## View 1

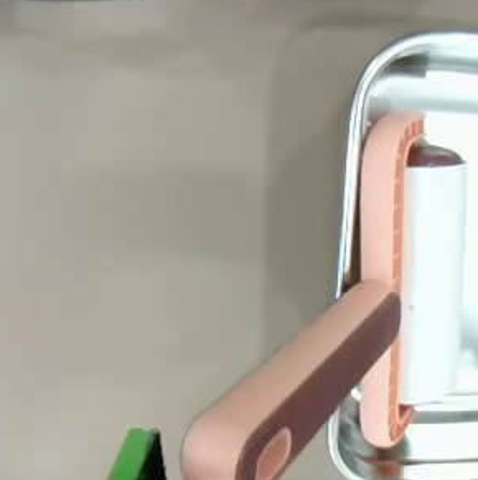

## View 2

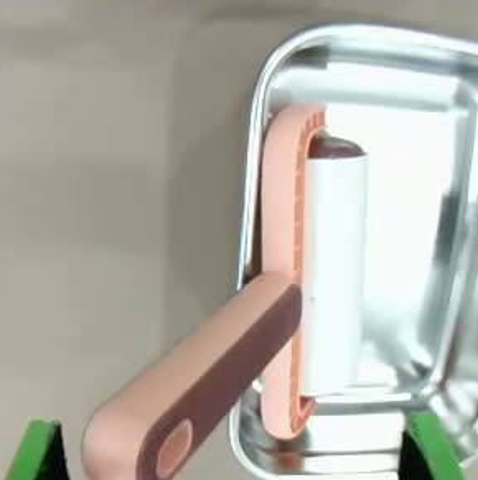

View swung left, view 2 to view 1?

yes

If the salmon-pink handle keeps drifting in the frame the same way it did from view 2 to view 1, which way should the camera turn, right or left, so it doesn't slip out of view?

right

